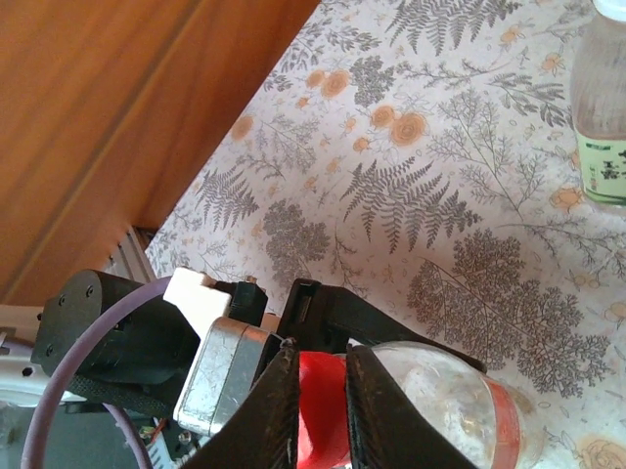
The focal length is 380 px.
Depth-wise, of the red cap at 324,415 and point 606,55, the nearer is the red cap at 324,415.
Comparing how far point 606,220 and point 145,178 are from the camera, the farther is point 145,178.
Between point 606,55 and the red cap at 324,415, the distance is 18.6 centimeters.
